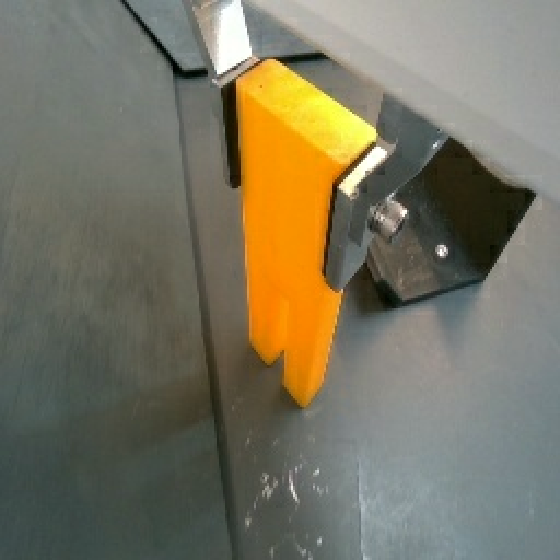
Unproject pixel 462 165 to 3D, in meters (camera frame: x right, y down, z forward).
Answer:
(0.150, -0.068, 0.269)

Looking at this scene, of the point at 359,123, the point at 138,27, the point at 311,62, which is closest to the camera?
the point at 359,123

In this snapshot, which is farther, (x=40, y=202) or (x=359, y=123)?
(x=40, y=202)

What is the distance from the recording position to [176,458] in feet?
0.587

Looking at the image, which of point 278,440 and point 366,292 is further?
point 366,292

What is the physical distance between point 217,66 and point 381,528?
0.645ft

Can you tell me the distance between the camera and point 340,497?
0.656 ft

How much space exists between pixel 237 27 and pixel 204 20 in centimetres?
1.4

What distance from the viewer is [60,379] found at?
155 millimetres

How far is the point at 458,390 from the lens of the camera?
0.231 m

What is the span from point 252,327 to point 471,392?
0.500 ft

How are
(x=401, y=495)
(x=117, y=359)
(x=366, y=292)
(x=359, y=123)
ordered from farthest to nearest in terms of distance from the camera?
1. (x=366, y=292)
2. (x=401, y=495)
3. (x=117, y=359)
4. (x=359, y=123)

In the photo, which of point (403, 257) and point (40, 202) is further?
point (403, 257)

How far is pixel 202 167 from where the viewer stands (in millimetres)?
336

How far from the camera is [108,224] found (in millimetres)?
220

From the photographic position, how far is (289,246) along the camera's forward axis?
0.501ft

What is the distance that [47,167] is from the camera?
0.206 meters

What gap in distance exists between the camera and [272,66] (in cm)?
13.2

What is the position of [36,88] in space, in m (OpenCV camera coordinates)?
(-0.162, -0.098, 0.230)

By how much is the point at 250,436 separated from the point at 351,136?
6.13 inches

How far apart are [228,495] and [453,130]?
7.40 inches

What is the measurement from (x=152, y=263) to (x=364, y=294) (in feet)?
0.521

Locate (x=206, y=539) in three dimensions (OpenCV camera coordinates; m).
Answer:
(-0.034, 0.098, 0.171)
